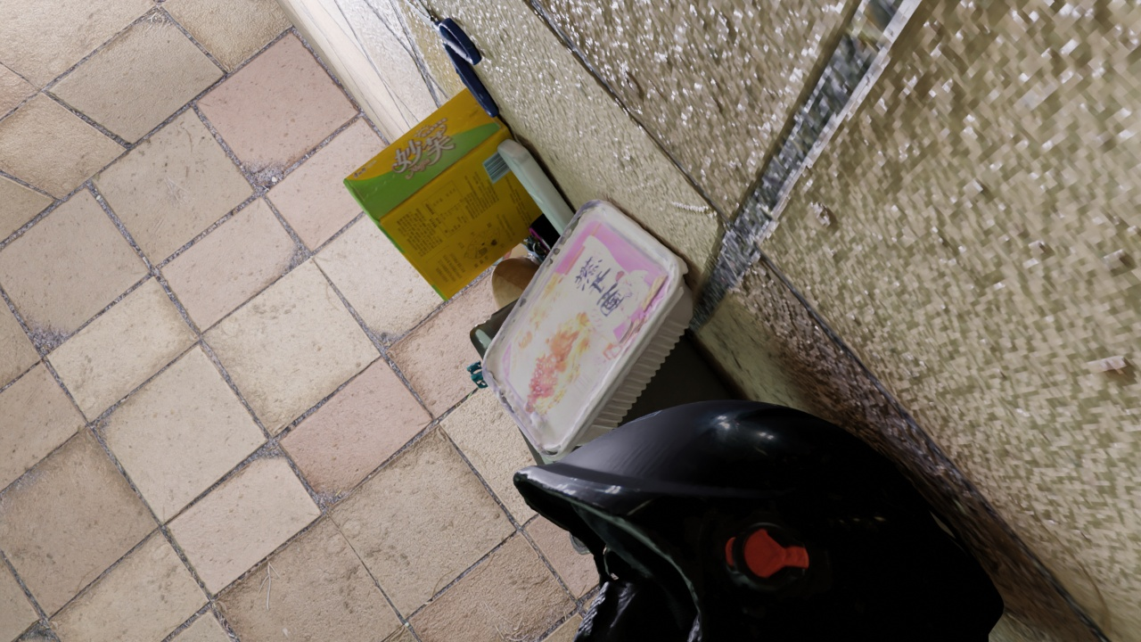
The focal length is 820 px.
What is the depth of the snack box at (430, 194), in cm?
86.6
